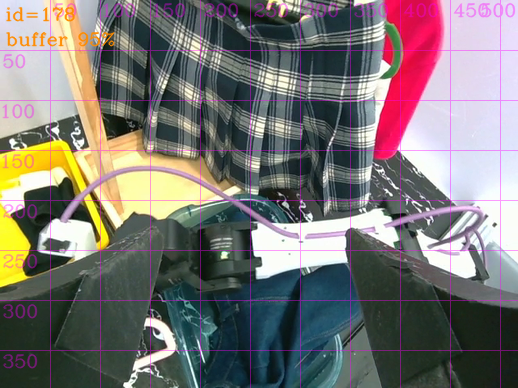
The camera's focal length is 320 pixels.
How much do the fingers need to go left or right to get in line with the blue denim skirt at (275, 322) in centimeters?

2.4 to the right

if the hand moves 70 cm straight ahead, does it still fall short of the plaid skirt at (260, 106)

no

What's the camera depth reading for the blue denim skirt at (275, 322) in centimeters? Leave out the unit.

47.1

